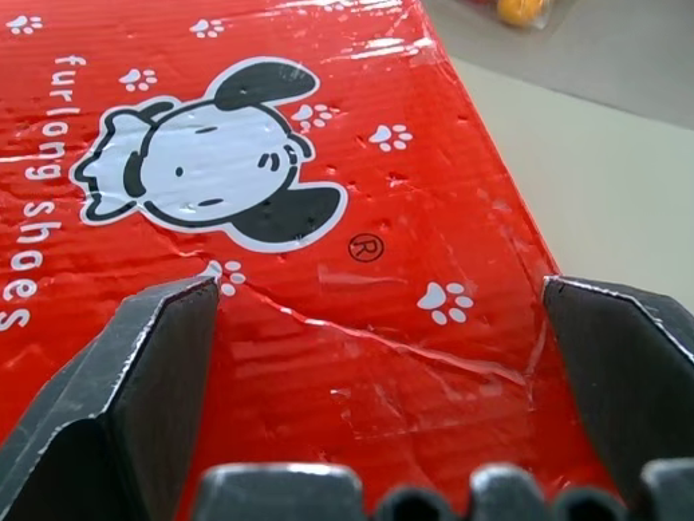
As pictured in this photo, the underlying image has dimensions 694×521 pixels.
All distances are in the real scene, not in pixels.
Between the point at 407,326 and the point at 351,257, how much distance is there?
0.064 ft

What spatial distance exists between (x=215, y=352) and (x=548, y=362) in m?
0.063

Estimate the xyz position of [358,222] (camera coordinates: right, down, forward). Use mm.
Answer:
(3, -8, 118)

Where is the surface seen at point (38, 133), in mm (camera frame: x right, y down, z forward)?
(-79, -32, 134)

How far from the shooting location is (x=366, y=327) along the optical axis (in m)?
0.103

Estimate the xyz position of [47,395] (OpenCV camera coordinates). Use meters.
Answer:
(-0.035, 0.016, 0.061)

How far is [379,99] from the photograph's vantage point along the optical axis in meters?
0.141

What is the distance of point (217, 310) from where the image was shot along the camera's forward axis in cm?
10.6

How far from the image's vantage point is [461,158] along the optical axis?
13.0 centimetres

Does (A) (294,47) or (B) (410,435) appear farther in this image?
(A) (294,47)

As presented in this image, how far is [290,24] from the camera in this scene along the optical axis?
0.159 metres

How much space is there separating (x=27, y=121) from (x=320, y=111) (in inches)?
2.99

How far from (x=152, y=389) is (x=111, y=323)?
0.012 m

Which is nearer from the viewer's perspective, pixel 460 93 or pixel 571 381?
pixel 571 381

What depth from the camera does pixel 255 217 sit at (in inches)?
4.67

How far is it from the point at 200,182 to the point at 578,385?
9.1 cm

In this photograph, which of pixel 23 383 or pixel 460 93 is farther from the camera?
pixel 460 93

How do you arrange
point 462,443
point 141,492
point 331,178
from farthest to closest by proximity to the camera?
1. point 331,178
2. point 462,443
3. point 141,492

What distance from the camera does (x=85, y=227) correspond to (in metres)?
0.116

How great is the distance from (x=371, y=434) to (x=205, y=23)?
5.16 inches

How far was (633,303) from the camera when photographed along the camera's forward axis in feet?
0.249

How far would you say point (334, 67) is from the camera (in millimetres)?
148

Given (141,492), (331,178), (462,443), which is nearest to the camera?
(141,492)
